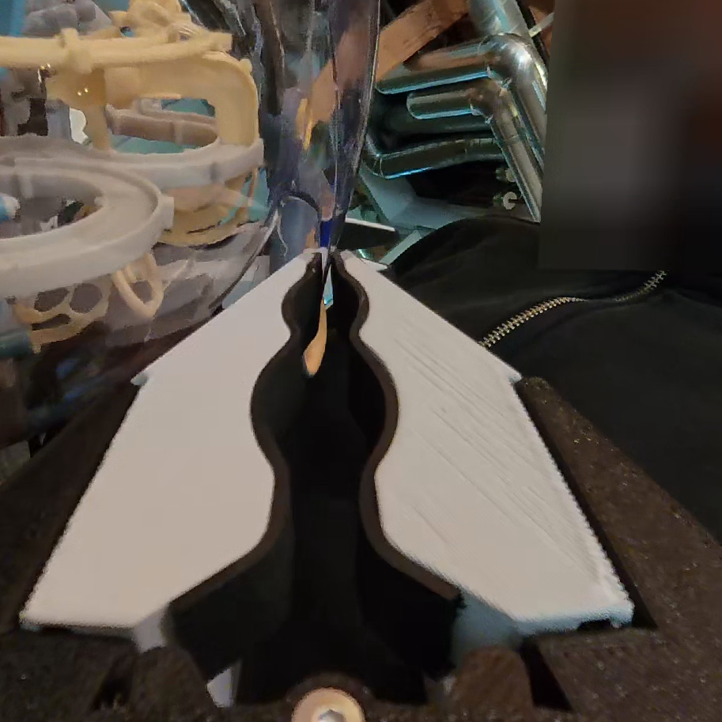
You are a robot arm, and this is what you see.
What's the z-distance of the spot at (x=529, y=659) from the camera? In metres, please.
0.065 m

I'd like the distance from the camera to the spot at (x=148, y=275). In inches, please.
4.6 in

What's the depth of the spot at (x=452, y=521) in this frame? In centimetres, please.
7.6 cm

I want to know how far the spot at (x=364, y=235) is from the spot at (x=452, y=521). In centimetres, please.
407.4 cm

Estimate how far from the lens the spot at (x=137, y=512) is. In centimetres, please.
7.5 cm

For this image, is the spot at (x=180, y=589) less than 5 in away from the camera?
yes

